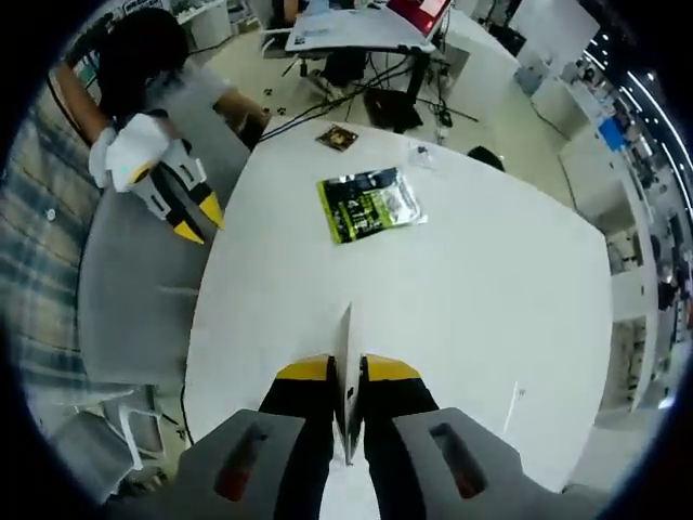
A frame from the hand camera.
Looking at the spot at (329, 211) and the spot at (519, 129), what sits nearer the lens is the spot at (329, 211).
The spot at (443, 258) lies at roughly 0.342 m from the camera.
In this photo, of the spot at (295, 145) and the spot at (205, 361), the more distant one is the spot at (295, 145).
